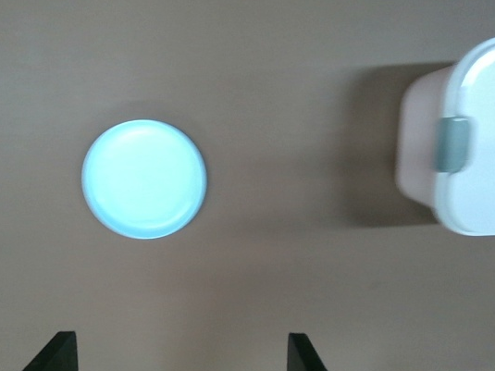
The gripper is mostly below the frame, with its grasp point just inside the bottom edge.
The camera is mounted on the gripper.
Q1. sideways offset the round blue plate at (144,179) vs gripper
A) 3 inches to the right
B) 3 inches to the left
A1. B

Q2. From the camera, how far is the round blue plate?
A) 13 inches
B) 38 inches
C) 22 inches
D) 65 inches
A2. C

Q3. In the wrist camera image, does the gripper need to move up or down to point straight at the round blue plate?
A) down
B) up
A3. B

